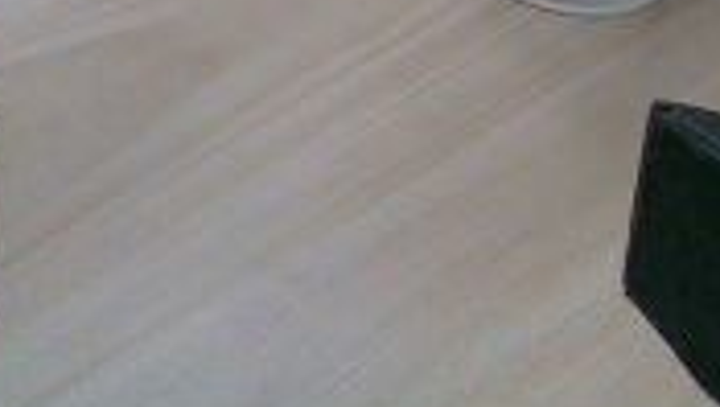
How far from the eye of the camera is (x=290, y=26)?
0.224 meters

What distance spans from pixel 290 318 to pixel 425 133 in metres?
0.060

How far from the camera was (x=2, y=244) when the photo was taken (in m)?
0.172

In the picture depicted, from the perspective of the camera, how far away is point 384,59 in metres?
0.224

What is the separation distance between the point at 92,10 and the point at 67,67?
0.020 metres

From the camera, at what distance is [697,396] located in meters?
0.192

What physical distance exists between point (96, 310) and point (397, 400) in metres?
0.059

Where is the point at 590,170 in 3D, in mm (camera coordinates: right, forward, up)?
(52, 219, 8)

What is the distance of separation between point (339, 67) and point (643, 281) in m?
0.127

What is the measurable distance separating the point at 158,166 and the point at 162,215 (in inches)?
0.50

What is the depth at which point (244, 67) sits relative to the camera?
0.213 metres

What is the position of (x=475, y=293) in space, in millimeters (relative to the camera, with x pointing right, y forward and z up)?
(22, 193, -18)

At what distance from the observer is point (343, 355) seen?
0.178m

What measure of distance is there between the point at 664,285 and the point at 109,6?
15.7 cm

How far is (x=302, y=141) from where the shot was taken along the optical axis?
0.669 ft

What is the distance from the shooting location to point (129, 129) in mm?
194

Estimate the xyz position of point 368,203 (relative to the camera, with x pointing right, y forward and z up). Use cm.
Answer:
(0.1, 19.9, 0.0)

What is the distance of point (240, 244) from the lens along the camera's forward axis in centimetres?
18.5
